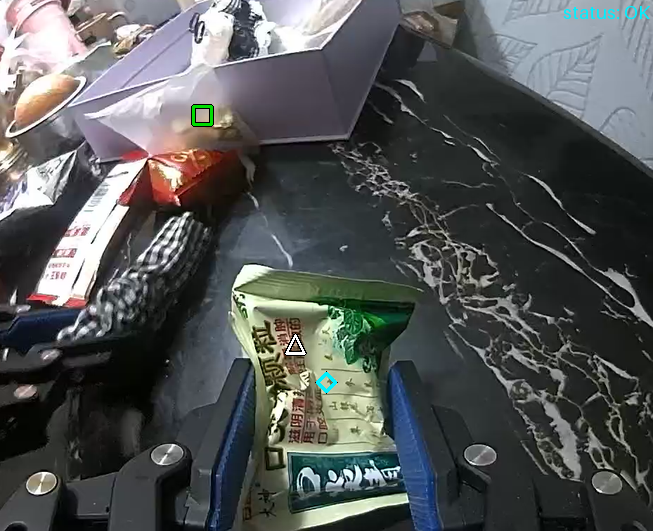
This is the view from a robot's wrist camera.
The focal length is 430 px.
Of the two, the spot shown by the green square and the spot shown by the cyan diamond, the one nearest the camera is the spot shown by the cyan diamond.
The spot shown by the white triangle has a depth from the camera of 0.112 m.
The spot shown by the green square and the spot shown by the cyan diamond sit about 0.171 m from each other.
